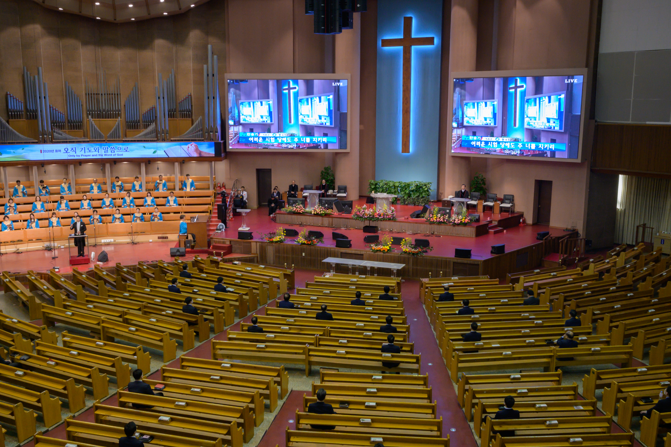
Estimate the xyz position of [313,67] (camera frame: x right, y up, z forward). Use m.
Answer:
(-0.89, 6.32, 25.24)

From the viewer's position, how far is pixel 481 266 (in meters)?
17.0

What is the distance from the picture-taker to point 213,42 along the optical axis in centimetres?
2516

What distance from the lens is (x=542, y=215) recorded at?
22.7 m

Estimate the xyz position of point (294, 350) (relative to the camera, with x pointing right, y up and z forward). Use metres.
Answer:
(-0.72, -2.22, 10.78)

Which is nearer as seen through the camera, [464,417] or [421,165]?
[464,417]

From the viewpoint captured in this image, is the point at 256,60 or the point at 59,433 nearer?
the point at 59,433

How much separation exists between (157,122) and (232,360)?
607 inches

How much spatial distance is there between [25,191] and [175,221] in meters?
5.19

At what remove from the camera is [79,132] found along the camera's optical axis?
23.5 m

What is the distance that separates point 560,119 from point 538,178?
8.94 ft

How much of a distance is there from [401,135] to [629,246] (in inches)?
387

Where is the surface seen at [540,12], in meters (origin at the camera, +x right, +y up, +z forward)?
(7.00, 7.20, 21.37)

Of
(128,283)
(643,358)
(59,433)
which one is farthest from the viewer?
(128,283)

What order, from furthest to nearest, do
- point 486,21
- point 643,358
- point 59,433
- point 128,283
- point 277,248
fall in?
point 486,21, point 277,248, point 128,283, point 643,358, point 59,433

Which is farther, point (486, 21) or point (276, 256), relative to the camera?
point (486, 21)

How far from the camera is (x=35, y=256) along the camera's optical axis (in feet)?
61.1

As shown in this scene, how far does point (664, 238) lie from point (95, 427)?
1788cm

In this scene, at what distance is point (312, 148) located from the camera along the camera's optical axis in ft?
78.5

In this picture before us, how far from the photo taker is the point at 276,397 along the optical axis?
9.40 m

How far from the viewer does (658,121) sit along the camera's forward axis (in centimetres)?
1860

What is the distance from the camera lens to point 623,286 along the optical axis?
47.5 feet

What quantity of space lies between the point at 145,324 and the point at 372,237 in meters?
7.85
